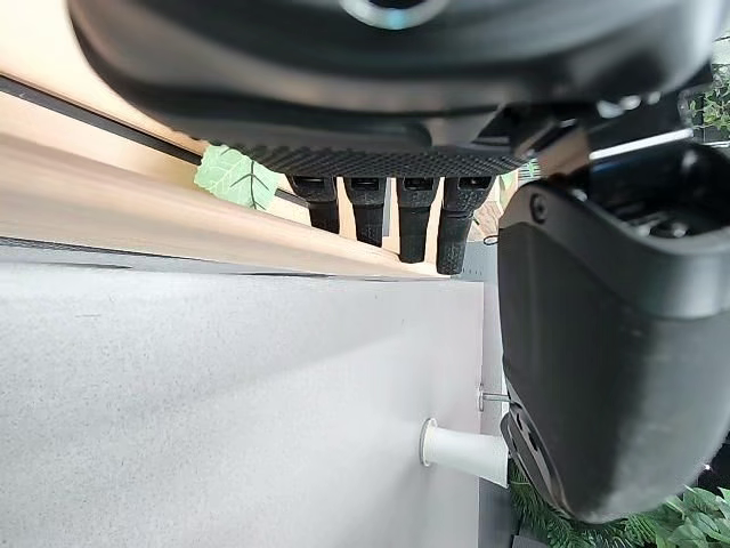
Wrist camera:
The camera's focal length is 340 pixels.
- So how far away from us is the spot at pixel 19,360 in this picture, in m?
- About 0.510 m.
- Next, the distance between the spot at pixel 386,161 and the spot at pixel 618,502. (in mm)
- I'd say 86 mm.
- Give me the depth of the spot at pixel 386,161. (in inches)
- Looks like 2.9 in.
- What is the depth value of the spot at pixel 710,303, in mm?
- It's about 52 mm away.
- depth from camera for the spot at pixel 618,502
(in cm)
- About 7.0 cm.
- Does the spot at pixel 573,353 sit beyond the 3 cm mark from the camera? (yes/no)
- yes
